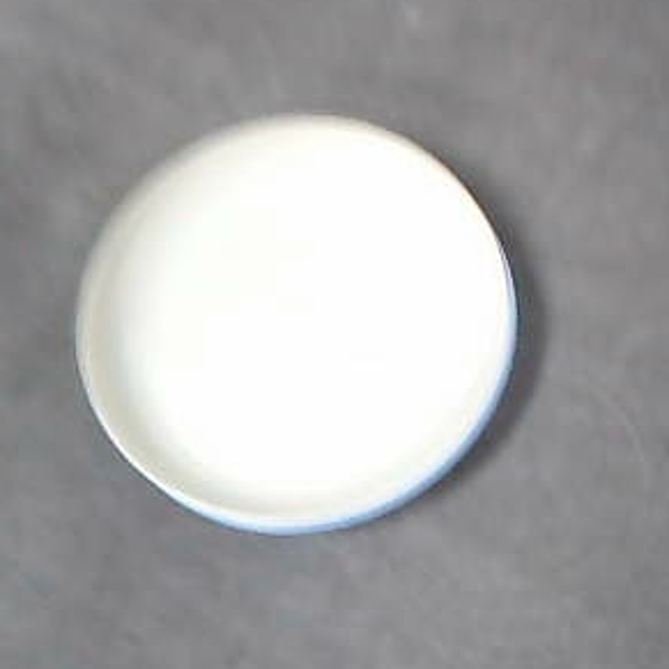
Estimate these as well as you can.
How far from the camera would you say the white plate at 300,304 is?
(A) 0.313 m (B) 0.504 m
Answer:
(B) 0.504 m
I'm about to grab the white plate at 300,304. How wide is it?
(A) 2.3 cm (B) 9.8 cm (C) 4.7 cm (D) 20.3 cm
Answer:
(D) 20.3 cm
